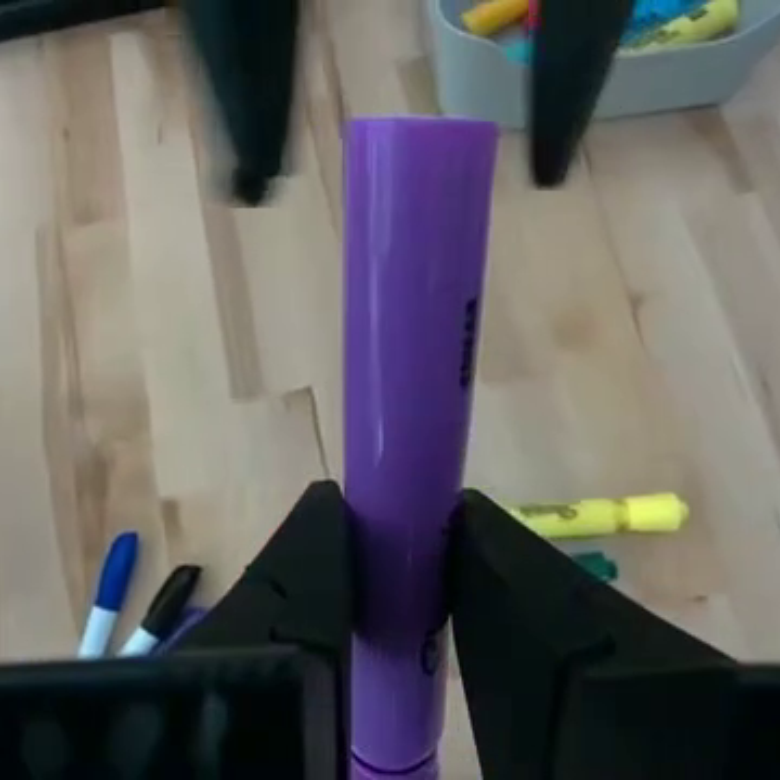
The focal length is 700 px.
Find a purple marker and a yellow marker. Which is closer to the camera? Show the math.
Purple marker: pixel (421, 161), depth ≈ 7.9 cm
Yellow marker: pixel (644, 512), depth ≈ 32.8 cm
Comparison: 7.9 < 32.8
Closer to the camera: purple marker
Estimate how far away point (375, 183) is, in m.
0.081
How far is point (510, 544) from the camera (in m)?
0.084
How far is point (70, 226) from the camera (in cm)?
41.2
